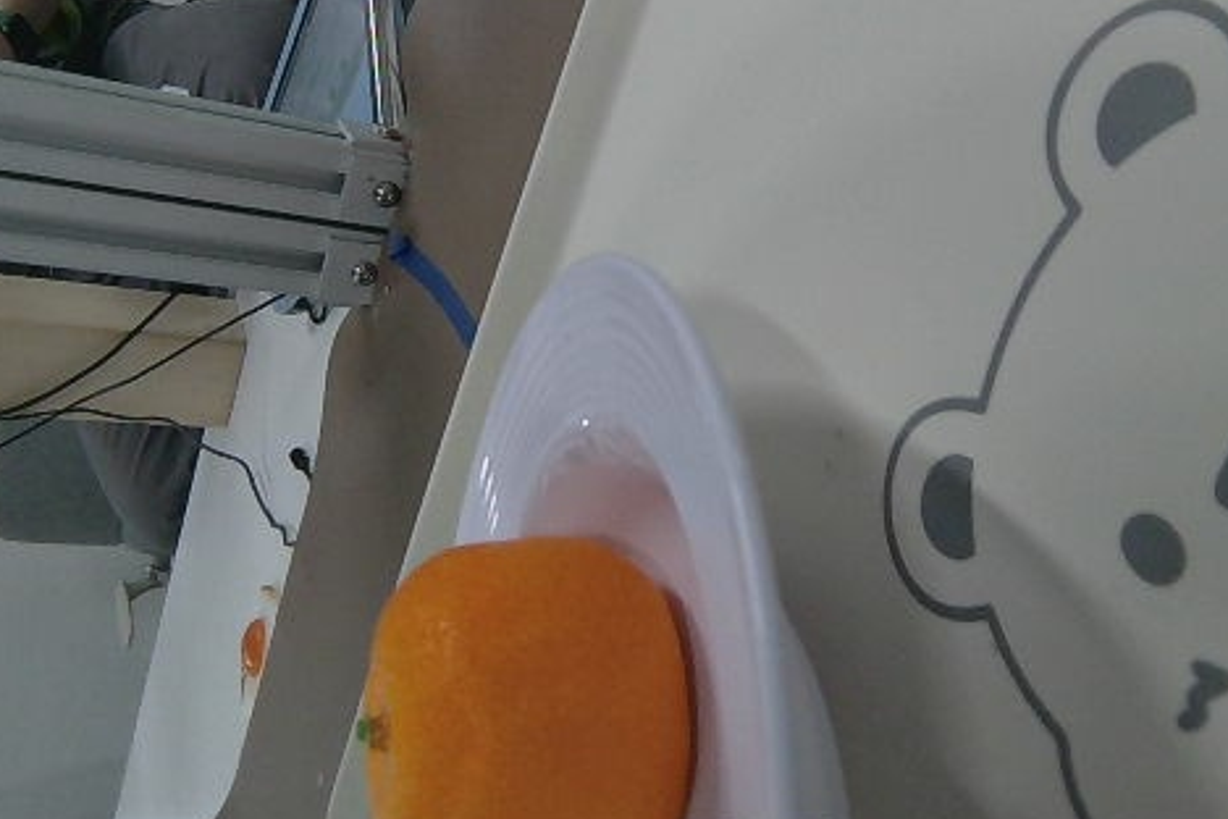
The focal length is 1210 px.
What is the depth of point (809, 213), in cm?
24.5
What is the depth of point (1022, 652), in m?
0.18
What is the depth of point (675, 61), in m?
0.30
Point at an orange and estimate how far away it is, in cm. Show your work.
Position in the image: (528, 710)
Edge pixels: (366, 706), (691, 706)
Span in the image = 691 − 366 = 325 px
Actual span ≈ 5.0 cm
Distance = focal length × actual span / span in the image = 1210 × 5.0 / 325 = 18.6 cm
